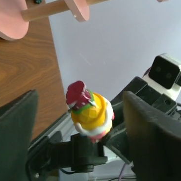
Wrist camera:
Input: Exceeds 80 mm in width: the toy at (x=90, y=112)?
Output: No
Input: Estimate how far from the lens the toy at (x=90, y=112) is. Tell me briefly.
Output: Depth: 161 mm.
